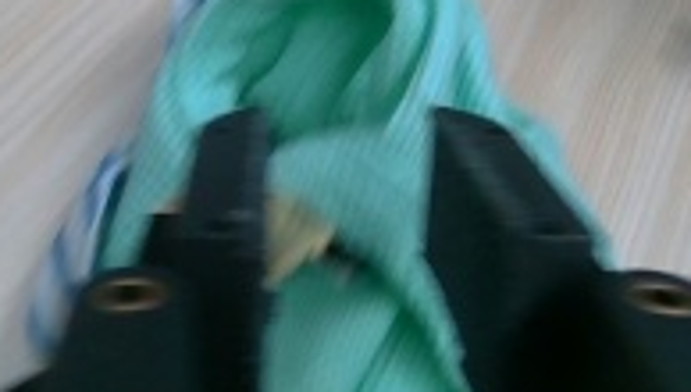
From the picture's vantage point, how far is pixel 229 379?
0.254ft

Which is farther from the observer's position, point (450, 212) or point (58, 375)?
point (450, 212)

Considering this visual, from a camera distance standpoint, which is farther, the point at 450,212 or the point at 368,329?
the point at 368,329

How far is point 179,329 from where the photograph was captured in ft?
0.22

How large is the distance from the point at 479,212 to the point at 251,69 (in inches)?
4.00

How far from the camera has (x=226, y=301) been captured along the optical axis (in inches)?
3.00

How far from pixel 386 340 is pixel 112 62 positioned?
12.8 centimetres

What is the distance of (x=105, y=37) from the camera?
0.720ft

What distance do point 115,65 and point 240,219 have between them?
0.15 metres

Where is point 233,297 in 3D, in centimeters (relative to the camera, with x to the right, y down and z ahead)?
(-1.1, 1.0, 7.6)

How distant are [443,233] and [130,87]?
0.462 ft

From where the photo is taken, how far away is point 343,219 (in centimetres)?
13.7

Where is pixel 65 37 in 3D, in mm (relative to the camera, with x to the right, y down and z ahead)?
(-82, -46, 217)

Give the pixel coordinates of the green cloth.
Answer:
(347, 19)

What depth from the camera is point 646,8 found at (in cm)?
26.4

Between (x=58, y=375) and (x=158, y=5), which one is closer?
(x=58, y=375)

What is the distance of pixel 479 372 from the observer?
8.7 centimetres

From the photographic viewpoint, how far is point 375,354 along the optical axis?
129mm
